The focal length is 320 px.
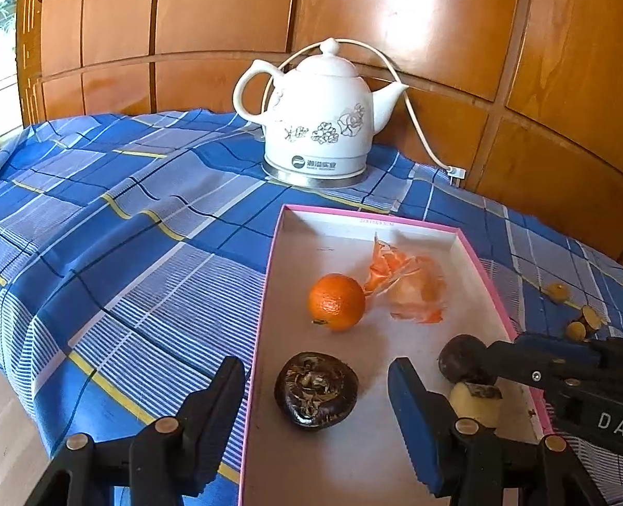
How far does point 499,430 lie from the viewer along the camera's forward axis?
0.162 metres

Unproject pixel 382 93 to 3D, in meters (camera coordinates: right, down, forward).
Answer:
(0.094, -0.217, 0.385)

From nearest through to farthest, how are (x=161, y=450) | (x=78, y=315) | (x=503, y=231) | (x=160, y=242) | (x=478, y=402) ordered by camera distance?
(x=161, y=450), (x=478, y=402), (x=78, y=315), (x=160, y=242), (x=503, y=231)

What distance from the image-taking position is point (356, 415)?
0.565ft

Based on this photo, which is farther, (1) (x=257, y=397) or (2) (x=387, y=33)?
(2) (x=387, y=33)

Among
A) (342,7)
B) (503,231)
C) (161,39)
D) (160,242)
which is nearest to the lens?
(160,242)

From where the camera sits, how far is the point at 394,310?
230 mm

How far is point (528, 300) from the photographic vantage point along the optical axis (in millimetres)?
290

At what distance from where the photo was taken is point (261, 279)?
261 millimetres

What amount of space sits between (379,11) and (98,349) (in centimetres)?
59.1

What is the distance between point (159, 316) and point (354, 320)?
143 mm

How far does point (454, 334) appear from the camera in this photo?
0.231 metres

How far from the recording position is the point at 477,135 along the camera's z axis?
18.51 inches

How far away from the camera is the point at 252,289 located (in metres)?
0.251

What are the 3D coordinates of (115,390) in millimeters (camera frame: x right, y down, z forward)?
(-127, 85, 162)

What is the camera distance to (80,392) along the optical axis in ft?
0.512

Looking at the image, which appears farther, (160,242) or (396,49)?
(396,49)

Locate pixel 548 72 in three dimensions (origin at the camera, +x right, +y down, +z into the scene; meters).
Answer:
(0.380, -0.307, 0.347)

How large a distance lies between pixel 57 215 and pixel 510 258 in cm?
58.1

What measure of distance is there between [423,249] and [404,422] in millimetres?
252

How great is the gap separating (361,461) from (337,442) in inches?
0.71

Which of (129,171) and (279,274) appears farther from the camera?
(129,171)

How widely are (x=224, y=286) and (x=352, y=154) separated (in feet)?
0.807
